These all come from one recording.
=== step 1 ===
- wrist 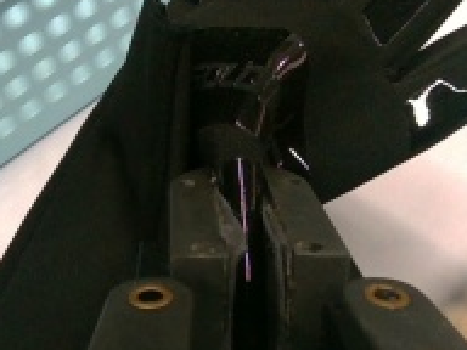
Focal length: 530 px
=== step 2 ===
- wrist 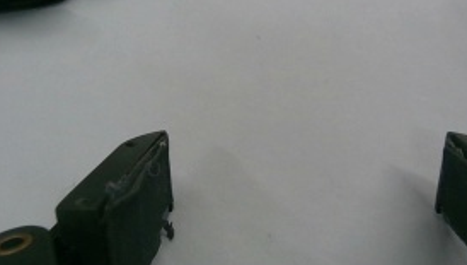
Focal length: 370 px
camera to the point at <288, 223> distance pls 4 inches
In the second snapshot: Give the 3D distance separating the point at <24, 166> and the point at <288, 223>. 3 inches
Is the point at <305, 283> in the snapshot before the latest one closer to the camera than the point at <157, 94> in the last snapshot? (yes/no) yes
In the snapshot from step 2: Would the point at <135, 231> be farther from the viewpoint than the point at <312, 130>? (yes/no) no
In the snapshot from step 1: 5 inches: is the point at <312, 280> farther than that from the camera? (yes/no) no
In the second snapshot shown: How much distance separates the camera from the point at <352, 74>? 5 inches
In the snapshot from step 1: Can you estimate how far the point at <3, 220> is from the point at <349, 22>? 7 inches
